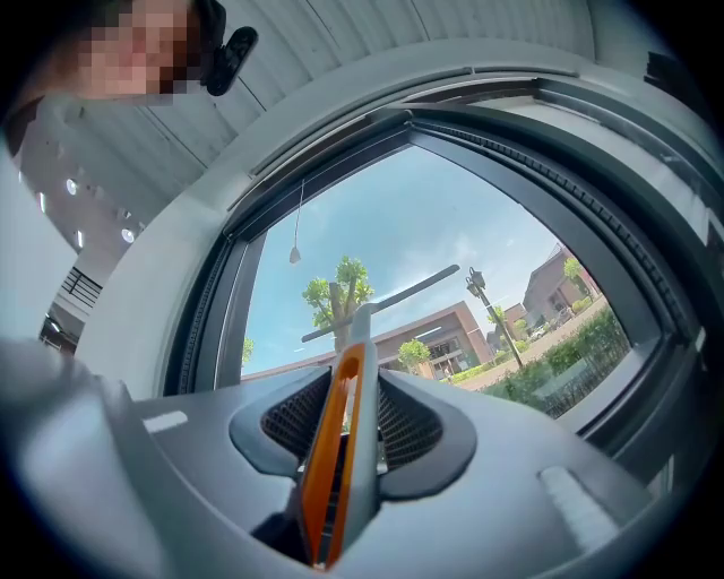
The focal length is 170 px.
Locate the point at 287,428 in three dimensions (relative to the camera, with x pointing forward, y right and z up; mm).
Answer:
(61, -32, -65)

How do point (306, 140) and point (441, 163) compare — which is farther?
point (306, 140)

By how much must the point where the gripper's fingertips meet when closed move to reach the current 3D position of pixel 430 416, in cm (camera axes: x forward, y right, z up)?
(-5.6, 3.4, 0.5)

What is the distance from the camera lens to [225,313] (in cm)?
46.2

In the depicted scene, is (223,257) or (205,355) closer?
(205,355)

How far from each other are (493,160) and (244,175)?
4.433 feet

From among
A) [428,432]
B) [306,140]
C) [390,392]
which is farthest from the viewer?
[306,140]

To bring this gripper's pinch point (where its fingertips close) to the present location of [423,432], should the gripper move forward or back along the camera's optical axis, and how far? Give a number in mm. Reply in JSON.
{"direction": "back", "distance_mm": 54}

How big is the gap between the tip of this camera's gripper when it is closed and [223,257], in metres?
0.675

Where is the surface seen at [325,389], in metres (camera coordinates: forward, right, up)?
(0.096, -0.020, -0.065)

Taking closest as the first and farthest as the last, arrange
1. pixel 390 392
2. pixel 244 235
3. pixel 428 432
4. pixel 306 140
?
1. pixel 428 432
2. pixel 390 392
3. pixel 244 235
4. pixel 306 140

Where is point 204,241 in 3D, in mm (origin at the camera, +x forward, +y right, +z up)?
(537, -614, 176)

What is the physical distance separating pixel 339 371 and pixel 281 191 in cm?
63.1

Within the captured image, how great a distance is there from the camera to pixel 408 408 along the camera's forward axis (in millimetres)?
64

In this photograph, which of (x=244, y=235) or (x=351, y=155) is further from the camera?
(x=244, y=235)

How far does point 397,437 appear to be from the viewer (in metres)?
0.068

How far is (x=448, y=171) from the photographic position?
334 millimetres

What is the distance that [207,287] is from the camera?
1.453ft

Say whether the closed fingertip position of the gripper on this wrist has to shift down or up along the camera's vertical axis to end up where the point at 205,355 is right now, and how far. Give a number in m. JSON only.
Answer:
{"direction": "down", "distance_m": 0.135}

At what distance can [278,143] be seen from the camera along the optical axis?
0.913 metres

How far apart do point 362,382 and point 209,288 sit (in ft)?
1.968

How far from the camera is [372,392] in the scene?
0.273 feet

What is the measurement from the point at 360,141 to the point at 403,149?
14.5 centimetres

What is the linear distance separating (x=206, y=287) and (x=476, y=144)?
79.6cm

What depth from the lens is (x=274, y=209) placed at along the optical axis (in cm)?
55.4

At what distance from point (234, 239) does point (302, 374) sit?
2.440 feet

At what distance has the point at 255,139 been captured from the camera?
88.7 centimetres
